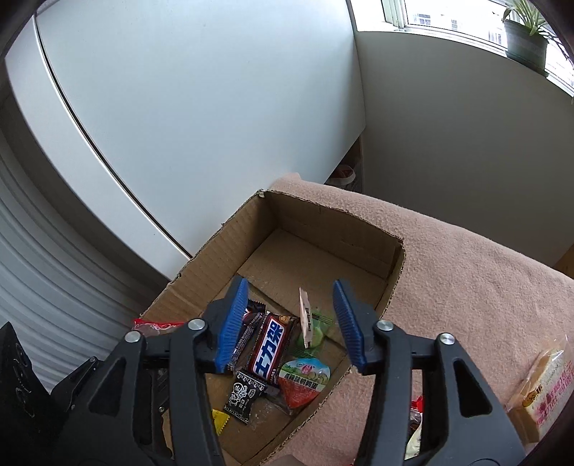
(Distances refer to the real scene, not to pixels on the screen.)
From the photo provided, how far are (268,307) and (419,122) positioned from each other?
0.614 meters

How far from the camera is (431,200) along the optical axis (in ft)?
2.156

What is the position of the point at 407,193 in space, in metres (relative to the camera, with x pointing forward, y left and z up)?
(0.708, -0.432, 0.118)

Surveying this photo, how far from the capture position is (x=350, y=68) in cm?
43.8

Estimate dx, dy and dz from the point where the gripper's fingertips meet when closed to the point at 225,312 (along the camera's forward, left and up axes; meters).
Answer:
(-0.041, 0.028, -0.001)

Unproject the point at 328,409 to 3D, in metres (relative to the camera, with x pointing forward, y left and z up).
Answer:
(0.138, -0.035, -0.157)

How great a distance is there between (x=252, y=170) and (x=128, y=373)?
0.298m

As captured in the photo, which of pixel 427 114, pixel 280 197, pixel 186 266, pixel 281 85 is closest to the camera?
pixel 186 266

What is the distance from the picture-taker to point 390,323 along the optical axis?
0.248 feet

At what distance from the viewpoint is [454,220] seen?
63.8cm

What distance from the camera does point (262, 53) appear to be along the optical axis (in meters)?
0.241

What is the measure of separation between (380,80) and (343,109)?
0.170 metres

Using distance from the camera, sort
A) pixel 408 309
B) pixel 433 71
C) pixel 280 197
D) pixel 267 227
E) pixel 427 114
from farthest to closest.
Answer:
pixel 427 114, pixel 433 71, pixel 267 227, pixel 280 197, pixel 408 309

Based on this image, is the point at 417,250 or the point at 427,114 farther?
the point at 427,114

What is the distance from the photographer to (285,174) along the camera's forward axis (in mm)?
379

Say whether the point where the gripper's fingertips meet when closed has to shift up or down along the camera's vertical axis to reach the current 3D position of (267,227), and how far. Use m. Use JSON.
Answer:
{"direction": "up", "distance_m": 0.036}

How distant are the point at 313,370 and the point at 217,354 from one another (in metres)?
0.117

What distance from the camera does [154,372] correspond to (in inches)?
2.43

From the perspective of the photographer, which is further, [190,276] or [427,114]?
[427,114]

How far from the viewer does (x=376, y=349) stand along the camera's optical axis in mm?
67

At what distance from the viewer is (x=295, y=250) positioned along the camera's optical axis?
250 mm

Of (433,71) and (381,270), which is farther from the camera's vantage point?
(433,71)

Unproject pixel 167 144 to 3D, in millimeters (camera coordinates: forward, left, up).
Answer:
(195, 126, 86)

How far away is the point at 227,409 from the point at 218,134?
300 mm

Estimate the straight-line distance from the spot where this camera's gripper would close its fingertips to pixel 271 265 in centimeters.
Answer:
11.8

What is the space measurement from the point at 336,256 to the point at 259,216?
96 millimetres

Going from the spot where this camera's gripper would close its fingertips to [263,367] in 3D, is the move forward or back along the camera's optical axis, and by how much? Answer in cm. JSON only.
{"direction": "forward", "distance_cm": 3.0}
